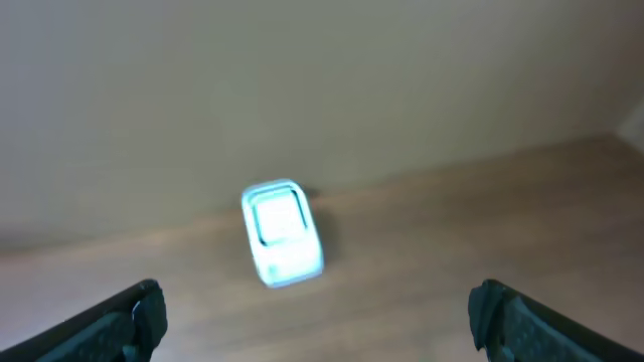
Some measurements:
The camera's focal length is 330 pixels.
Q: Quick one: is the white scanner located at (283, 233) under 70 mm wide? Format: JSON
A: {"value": false}
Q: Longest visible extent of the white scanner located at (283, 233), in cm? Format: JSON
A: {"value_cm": 15.3}
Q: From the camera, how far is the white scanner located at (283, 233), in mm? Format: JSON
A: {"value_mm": 459}
